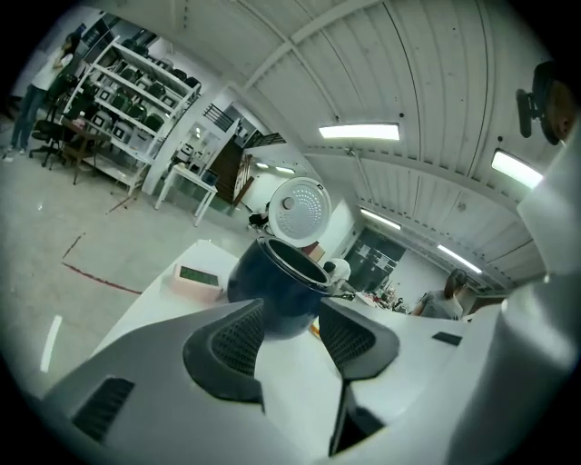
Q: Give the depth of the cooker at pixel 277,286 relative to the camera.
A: 273 millimetres
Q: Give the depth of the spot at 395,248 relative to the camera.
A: 4018 millimetres
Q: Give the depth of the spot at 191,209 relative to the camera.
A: 2504 millimetres
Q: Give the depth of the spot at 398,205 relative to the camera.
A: 2851 millimetres
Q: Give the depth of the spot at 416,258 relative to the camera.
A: 3520 millimetres
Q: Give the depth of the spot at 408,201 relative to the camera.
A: 2408 millimetres
